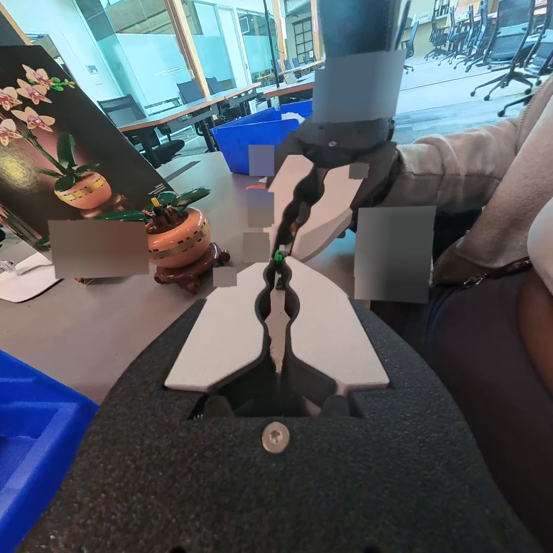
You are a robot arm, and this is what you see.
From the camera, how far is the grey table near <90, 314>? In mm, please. 278 mm
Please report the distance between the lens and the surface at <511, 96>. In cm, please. 281.3 cm
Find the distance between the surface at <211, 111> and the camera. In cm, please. 267.1 cm
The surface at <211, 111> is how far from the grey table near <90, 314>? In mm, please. 3129 mm
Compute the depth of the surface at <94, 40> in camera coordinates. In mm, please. 4083 mm
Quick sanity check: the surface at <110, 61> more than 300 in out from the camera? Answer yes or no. No
